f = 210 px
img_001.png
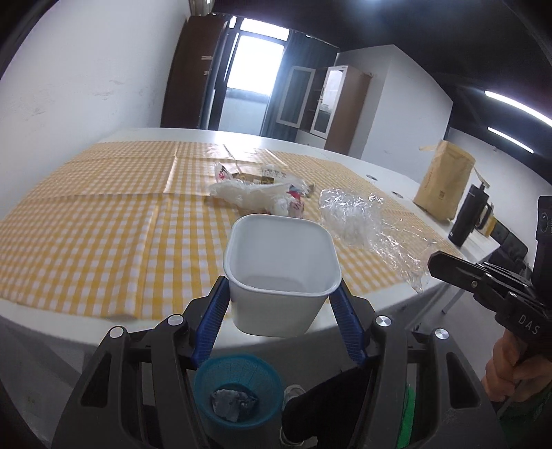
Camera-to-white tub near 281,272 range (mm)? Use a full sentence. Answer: The distance between the lens and the white tub near 281,272 is 148 mm.
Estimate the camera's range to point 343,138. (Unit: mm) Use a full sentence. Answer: The range from the camera to point 343,138 is 2562 mm.
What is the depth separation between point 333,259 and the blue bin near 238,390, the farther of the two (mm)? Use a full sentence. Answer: From the viewpoint, the blue bin near 238,390 is farther than point 333,259 by approximately 554 mm.
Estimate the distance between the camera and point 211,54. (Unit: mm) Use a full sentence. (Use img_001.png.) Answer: The range from the camera to point 211,54 is 1661 mm.
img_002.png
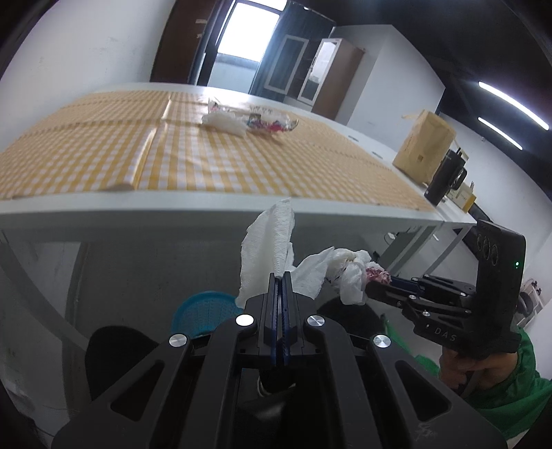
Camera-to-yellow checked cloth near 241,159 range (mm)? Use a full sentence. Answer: Looking through the camera, the yellow checked cloth near 241,159 is about 308 mm away.
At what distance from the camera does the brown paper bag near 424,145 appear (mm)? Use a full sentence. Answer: The z-distance from the camera to the brown paper bag near 424,145 is 720 mm.
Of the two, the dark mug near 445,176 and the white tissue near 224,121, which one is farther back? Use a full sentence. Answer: Comparing the white tissue near 224,121 and the dark mug near 445,176, the more distant object is the dark mug.
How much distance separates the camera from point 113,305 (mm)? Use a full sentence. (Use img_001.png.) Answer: In camera coordinates, point 113,305 has a depth of 150 mm.
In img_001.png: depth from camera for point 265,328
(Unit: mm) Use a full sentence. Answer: Judging by eye, point 265,328 is 123 mm from the camera.
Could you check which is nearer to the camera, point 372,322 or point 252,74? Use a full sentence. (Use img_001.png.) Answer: Comparing point 372,322 with point 252,74, the nearer to the camera is point 372,322.
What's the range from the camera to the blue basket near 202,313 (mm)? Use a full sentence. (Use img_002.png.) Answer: The blue basket near 202,313 is at a depth of 667 mm.
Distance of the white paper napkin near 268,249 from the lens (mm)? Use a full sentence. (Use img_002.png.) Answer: The white paper napkin near 268,249 appears at a camera distance of 144 mm.
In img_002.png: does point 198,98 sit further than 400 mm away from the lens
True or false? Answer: true
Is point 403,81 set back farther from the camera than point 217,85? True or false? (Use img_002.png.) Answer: false
